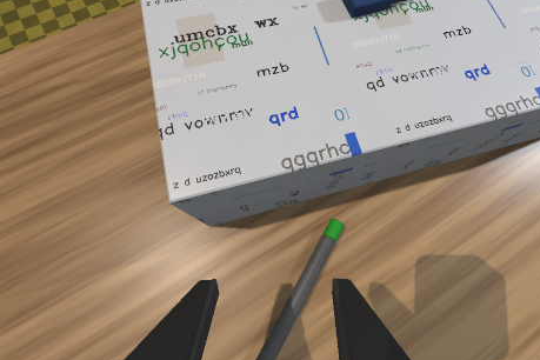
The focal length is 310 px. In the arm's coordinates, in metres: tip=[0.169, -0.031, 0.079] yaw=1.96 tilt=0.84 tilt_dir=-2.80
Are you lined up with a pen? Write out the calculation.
Pen: at (294, 304)
Spot straight below the gripper: (278, 279)
Gap right in the image ≈ 0.009 m
Gap up in the image ≈ -0.012 m
Image right, in the arm's axes = (cos(yaw), sin(yaw)) = (cos(1.96), sin(1.96)) = (-0.379, 0.925)
Image up, in the arm's axes = (-sin(yaw), cos(yaw)) = (-0.925, -0.379)
Move = gap right * image right + gap up * image up = 0.009 * (-0.379, 0.925) + (-0.012) * (-0.925, -0.379) = (0.008, 0.013) m
Target = tip + move = (0.169, -0.031) + (0.008, 0.013) = (0.177, -0.018) m
Distance to move = sqrt(0.008^2 + 0.013^2) = 0.015 m
Lined up (within 0.02 m)? 0.015 < 0.02, so yes
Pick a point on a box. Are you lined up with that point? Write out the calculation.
Box: at (373, 81)
Spot straight below the gripper: (278, 279)
Gap right in the image ≈ 0.046 m
Gap up in the image ≈ 0.090 m
Image right, in the arm's axes = (cos(yaw), sin(yaw)) = (cos(1.96), sin(1.96)) = (-0.379, 0.925)
Image up, in the arm's axes = (-sin(yaw), cos(yaw)) = (-0.925, -0.379)
Move = gap right * image right + gap up * image up = 0.046 * (-0.379, 0.925) + 0.090 * (-0.925, -0.379) = (-0.101, 0.008) m
Target = tip + move = (0.169, -0.031) + (-0.101, 0.008) = (0.068, -0.023) m
Distance to move = sqrt((-0.101)^2 + 0.008^2) = 0.101 m
Lined up (within 0.02 m)? 0.101 >= 0.02, so no
